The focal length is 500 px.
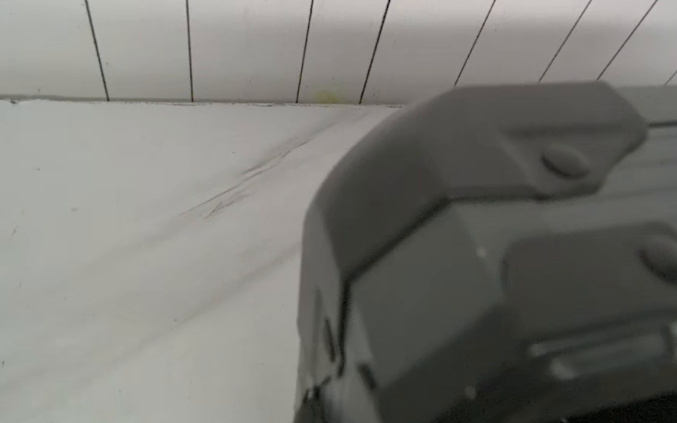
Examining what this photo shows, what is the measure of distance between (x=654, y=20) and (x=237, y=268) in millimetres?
363

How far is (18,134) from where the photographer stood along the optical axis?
1.030 feet

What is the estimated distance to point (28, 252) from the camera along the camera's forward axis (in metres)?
0.28

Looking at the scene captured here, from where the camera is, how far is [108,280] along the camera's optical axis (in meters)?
0.29

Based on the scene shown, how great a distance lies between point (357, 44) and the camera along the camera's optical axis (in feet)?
1.15

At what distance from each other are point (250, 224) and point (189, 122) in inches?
3.36

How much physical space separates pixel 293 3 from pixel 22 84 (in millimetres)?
187

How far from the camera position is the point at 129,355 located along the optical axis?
0.890 ft

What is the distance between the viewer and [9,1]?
28.4 cm

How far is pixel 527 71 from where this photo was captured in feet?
1.33

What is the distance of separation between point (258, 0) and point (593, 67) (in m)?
0.29

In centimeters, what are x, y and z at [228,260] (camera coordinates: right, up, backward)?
(-6.4, -2.5, -30.6)

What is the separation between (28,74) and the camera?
32.4 cm

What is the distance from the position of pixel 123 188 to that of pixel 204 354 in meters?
0.11

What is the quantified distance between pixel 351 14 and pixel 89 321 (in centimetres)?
23.3

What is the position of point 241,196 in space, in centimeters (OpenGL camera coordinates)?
(-6.2, 1.1, -32.8)

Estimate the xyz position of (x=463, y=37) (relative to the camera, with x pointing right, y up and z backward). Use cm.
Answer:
(9.4, 12.3, -36.4)

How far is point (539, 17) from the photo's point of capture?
36.0 centimetres
